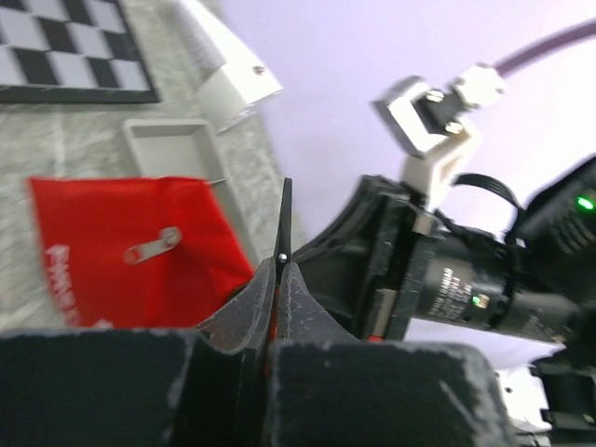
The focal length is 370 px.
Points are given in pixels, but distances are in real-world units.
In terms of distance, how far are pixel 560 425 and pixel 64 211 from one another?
50.7 cm

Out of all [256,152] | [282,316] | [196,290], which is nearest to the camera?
[282,316]

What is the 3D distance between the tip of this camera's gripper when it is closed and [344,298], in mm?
78

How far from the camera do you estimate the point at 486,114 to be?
1.852 ft

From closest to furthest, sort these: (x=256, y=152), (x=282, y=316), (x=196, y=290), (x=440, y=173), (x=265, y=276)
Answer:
(x=282, y=316) < (x=265, y=276) < (x=440, y=173) < (x=196, y=290) < (x=256, y=152)

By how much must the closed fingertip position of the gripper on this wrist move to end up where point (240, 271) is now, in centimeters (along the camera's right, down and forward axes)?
(-2.7, 0.9, 6.5)

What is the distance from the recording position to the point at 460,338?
668 mm

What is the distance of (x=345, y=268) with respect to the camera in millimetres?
209

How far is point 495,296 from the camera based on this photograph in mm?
201

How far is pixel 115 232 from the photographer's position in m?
0.204

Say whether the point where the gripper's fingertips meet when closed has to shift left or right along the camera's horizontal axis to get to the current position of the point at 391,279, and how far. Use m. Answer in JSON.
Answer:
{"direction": "right", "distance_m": 0.057}

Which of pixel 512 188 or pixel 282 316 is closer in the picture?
pixel 282 316

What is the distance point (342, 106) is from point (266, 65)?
0.571ft

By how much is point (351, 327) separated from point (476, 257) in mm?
81

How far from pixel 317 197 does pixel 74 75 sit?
465 millimetres

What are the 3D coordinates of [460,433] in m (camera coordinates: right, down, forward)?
(0.013, 0.017, 0.029)

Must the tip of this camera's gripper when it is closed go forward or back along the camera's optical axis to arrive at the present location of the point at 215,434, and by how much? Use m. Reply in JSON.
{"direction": "back", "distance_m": 0.099}

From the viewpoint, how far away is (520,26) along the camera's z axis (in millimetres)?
518

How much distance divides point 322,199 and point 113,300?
21.63 inches

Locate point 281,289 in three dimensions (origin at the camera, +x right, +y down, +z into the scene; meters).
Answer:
(-0.005, 0.019, 0.111)

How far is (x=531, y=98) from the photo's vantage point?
0.534 meters

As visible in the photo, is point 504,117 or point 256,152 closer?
point 504,117

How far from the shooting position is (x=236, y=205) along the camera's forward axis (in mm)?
517

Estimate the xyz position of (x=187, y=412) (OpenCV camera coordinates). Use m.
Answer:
(-0.012, 0.020, 0.038)

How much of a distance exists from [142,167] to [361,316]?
0.302 meters

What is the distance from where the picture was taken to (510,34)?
525 millimetres
